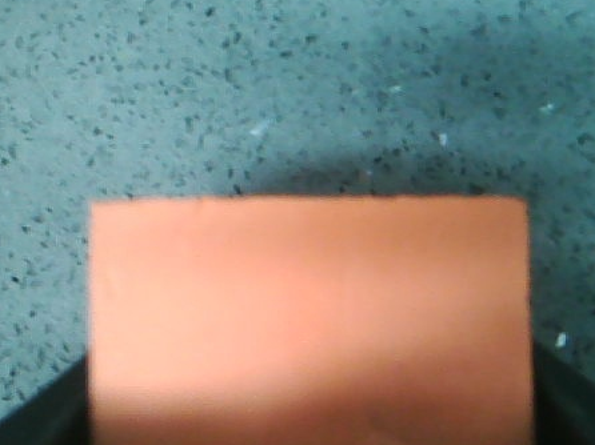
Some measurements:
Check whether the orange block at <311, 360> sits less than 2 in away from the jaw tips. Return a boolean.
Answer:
True
